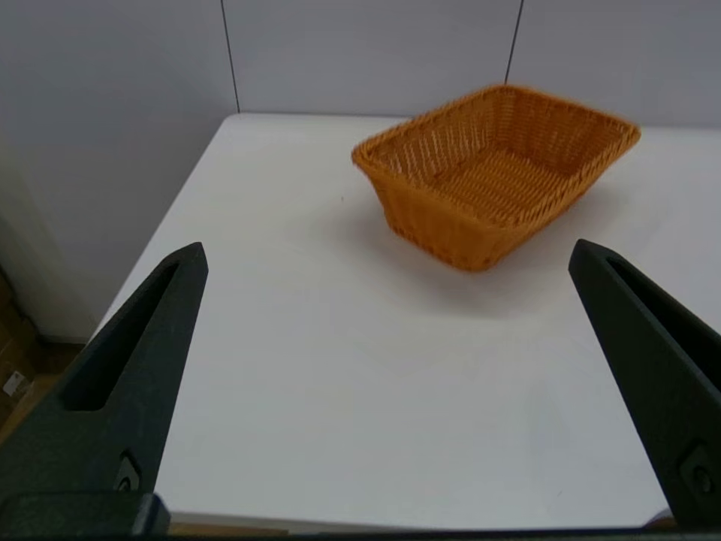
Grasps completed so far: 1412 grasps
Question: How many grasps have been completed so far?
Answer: So far, 1412 grasps have been completed.

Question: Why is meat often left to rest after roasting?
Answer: Resting lets the juices settle back through the meat, so less runs out when it is cut.

Question: How far off is the surface at [456, 145] from whoever took this picture? Reply in plain English.
Answer: From where the picture was taken, the surface at [456, 145] is about 24 in away.

Question: More than 30 in between the camera and the surface at [437, 509]? (Y/N)
Answer: N

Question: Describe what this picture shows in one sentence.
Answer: An empty orange-brown woven basket sits on a white table in front of pale grey panels, with two dark gripper fingers at the sides of the view.

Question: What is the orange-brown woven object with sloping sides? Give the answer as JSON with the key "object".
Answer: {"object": "basket"}

Question: I want to know how far the orange-brown wicker basket at [496, 173] is from the camera. Reply in plain English.
Answer: The distance from the camera to the orange-brown wicker basket at [496, 173] is 24 in.

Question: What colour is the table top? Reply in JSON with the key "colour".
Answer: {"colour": "white"}

